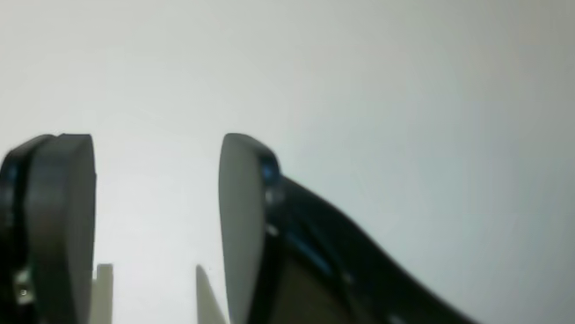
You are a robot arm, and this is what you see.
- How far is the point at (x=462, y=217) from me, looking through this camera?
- 23 cm.
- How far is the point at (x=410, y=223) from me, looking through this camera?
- 22 cm.
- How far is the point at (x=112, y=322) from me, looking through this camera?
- 18 cm.
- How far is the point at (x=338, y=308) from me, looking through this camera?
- 7 cm.
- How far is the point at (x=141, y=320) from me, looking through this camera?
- 18 cm.
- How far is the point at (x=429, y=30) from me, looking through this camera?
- 26 cm.
